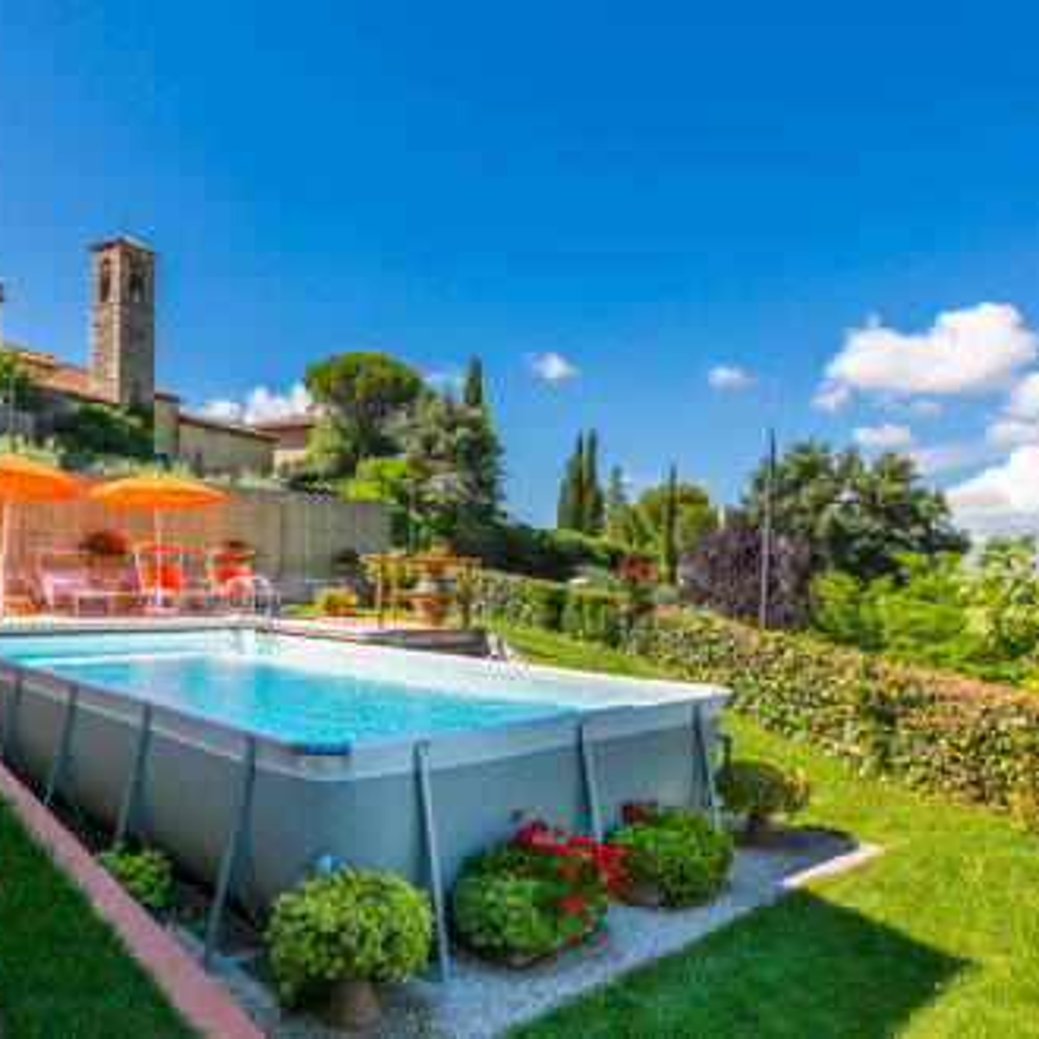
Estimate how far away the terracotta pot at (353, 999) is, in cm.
299.2
